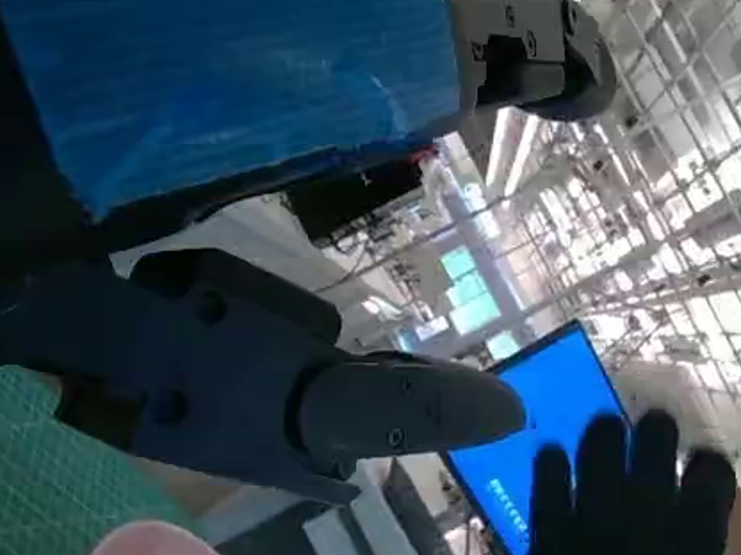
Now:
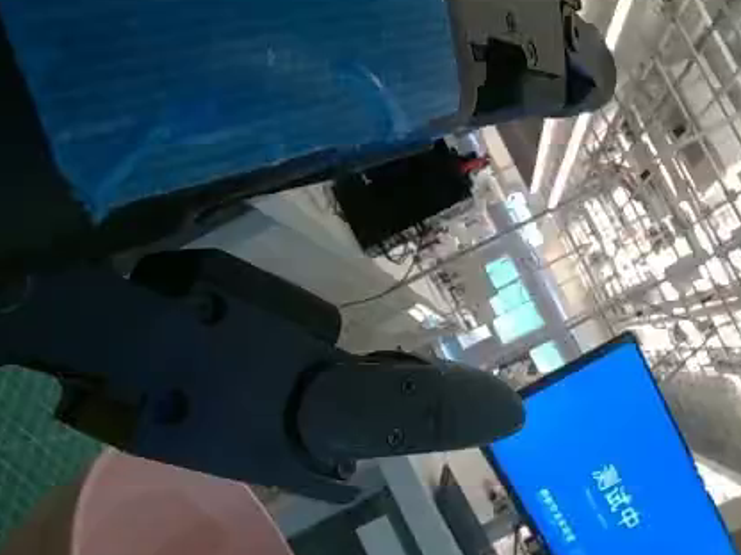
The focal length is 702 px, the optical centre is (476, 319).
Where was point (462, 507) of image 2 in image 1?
[413, 501]
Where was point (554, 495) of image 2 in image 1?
[504, 484]
